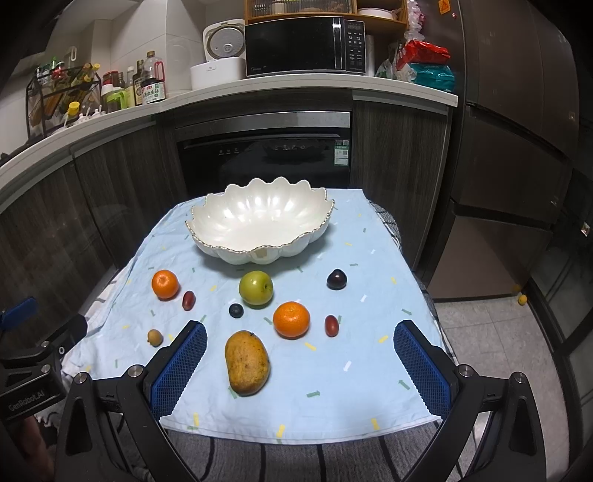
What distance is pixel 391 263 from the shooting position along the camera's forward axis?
367mm

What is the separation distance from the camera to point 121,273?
0.366 metres

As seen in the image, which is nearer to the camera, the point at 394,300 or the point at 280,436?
the point at 280,436

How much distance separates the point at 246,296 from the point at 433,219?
74.8cm

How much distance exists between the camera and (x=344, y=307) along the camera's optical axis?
30.8 cm

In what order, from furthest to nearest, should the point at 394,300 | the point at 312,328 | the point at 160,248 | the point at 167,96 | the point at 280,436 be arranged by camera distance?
the point at 167,96 → the point at 160,248 → the point at 394,300 → the point at 312,328 → the point at 280,436

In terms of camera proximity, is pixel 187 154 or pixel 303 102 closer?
pixel 303 102

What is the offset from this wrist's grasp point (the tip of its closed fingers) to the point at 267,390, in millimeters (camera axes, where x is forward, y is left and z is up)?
(87, 37, -110)

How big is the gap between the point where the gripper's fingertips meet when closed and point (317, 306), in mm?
187

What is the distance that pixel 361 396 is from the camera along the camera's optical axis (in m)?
0.204

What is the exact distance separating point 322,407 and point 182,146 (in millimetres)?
818

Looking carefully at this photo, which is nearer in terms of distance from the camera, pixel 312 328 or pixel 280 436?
pixel 280 436

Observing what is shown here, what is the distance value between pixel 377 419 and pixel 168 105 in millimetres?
889

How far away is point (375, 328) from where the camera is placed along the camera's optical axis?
275 millimetres

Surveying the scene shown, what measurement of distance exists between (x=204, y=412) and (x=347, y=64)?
3.207 ft

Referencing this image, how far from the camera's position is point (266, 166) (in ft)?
2.265

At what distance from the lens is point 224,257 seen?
1.094 feet

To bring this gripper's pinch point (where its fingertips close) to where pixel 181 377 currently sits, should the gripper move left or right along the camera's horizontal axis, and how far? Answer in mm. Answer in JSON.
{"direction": "left", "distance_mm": 50}

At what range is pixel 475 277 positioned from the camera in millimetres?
746

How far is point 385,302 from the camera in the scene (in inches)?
12.05

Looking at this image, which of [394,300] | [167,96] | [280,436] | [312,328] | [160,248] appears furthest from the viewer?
[167,96]

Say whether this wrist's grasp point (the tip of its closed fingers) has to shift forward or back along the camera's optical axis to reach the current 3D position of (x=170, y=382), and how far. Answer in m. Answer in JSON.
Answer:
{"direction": "back", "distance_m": 0.062}

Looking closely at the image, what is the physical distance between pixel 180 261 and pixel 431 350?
43.0 centimetres

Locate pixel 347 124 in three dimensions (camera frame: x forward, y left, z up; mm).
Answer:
(578, -140, 384)

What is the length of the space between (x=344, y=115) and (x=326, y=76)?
0.130 m

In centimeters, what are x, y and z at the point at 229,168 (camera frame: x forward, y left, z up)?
(70.1, 23.7, 29.2)

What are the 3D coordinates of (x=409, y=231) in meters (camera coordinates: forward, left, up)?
(0.792, -0.414, 0.093)
